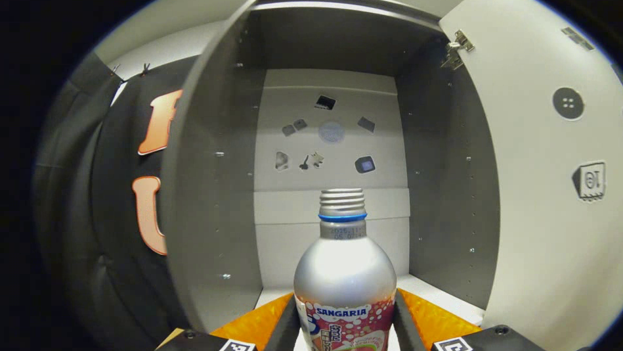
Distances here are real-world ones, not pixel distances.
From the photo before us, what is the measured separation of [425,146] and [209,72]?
1.381 feet

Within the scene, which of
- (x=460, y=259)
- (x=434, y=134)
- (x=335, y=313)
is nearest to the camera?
(x=335, y=313)

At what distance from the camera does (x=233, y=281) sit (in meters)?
0.254

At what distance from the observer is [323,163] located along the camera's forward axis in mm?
487

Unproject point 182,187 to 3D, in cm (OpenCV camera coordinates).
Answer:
(-11.7, 0.8, 16.6)

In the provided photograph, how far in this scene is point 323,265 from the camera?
9.9 centimetres

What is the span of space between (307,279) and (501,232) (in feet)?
0.829

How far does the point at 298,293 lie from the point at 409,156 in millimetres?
464

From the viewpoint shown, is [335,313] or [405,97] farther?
[405,97]

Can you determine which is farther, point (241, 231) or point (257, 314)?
point (241, 231)

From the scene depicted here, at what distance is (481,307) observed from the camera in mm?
181

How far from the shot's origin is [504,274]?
152 mm

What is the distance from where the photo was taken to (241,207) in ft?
1.177

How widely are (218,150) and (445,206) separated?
1.255 feet

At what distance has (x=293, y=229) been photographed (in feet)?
1.462

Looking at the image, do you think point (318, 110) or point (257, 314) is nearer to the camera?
point (257, 314)

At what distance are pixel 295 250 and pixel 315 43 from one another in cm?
53.6

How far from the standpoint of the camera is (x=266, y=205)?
1.482 ft

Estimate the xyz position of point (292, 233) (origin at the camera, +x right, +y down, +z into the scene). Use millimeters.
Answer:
(-44, 139, 444)

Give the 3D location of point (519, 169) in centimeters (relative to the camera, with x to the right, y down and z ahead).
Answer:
(23.6, -1.9, 15.6)

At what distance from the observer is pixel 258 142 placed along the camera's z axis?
48.4 centimetres

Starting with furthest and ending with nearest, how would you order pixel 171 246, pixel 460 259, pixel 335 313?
pixel 460 259 > pixel 171 246 > pixel 335 313

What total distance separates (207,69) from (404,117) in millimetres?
474
